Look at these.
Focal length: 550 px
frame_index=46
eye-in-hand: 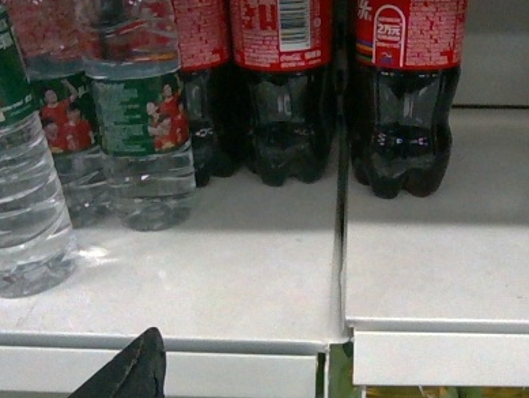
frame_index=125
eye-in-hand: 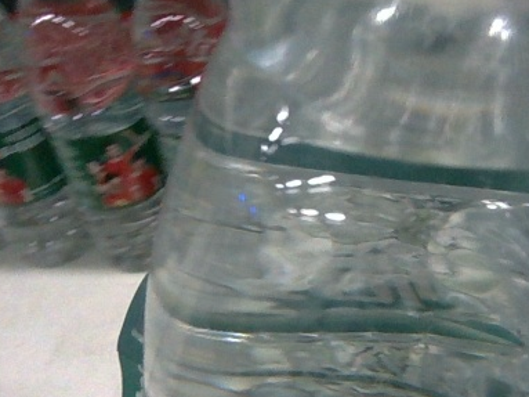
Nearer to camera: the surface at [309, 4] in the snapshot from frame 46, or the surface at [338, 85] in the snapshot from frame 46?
The surface at [309, 4] in the snapshot from frame 46.

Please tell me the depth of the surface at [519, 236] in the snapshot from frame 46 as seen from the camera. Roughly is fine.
37 cm.

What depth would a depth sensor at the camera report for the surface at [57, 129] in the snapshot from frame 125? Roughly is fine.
33 cm.

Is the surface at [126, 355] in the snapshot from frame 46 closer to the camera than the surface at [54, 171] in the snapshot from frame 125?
Yes.

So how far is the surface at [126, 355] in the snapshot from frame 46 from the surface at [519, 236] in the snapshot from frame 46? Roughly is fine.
34 cm.

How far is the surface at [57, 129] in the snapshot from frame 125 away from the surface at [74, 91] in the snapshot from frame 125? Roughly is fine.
3 cm.

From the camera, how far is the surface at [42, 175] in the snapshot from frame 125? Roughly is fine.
37 cm.

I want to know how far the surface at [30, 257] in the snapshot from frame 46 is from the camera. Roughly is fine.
35 cm.

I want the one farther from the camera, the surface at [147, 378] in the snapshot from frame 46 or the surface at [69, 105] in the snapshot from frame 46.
The surface at [69, 105] in the snapshot from frame 46.

